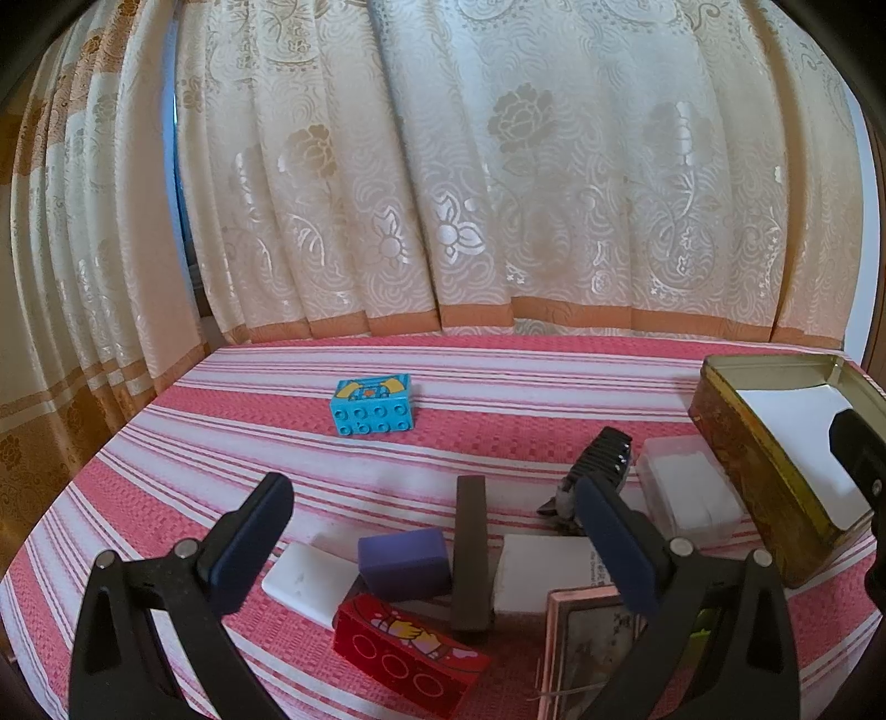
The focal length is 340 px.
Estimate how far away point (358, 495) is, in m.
0.21
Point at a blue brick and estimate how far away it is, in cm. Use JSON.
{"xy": [364, 406], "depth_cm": 26.1}
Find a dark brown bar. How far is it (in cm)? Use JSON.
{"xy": [472, 591], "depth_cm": 12.5}
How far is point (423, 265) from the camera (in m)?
0.39
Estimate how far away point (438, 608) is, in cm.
14.0
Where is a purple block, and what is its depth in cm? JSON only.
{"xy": [401, 566], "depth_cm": 12.9}
